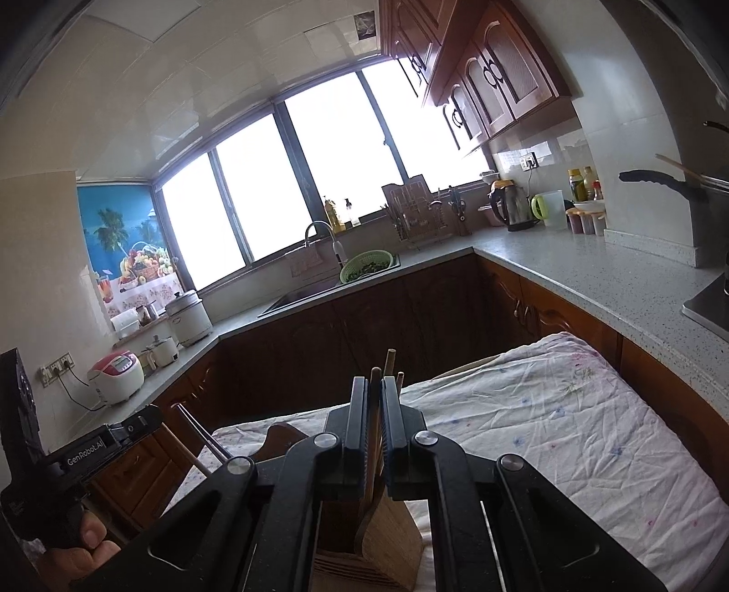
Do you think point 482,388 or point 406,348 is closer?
point 482,388

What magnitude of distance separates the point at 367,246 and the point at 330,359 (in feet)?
2.463

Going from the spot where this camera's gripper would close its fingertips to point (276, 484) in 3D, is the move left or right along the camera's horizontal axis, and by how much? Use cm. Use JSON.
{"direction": "left", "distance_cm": 2.5}

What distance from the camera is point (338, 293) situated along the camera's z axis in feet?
4.256

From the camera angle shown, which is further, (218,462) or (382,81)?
(382,81)

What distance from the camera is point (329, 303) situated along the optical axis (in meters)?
1.315

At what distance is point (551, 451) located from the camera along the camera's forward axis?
245 millimetres

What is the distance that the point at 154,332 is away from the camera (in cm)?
148.7

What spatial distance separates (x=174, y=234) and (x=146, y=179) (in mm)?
644

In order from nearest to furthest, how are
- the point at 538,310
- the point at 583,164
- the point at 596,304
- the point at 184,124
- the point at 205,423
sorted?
the point at 596,304 < the point at 538,310 < the point at 583,164 < the point at 205,423 < the point at 184,124

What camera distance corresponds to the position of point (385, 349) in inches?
54.31

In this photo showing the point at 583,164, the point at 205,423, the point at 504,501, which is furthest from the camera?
the point at 205,423

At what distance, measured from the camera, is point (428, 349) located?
53.48 inches

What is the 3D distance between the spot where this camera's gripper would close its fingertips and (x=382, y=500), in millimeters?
90

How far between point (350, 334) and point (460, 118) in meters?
1.322

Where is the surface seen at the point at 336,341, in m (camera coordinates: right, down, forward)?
(-0.166, 0.144, 1.383)

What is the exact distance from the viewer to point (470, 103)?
1.013 meters

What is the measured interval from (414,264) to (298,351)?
2.395 ft

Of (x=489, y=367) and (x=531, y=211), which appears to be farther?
(x=531, y=211)

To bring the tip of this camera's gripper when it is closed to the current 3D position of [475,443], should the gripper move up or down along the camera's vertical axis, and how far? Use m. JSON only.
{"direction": "down", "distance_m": 0.131}

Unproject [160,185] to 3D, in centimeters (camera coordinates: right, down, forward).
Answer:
(-189.8, -114.9, 180.8)

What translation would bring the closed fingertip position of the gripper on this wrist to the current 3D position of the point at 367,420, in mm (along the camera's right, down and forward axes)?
(-2, 2, -34)

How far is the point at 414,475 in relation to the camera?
7.0 cm

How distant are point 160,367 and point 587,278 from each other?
1813 mm

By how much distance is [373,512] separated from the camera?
0.471 feet

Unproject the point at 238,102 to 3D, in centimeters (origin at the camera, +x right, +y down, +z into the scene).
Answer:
(-97.9, -155.5, 146.8)

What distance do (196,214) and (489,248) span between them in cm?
222.8
